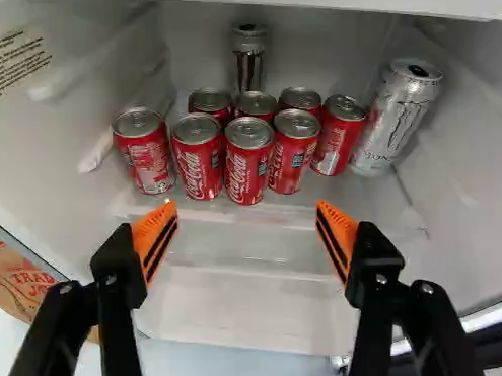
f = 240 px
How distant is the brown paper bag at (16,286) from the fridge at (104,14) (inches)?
Around 22.5 in
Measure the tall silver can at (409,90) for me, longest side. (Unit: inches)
Around 6.1 in
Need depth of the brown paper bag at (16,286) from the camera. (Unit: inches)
Around 19.1 in
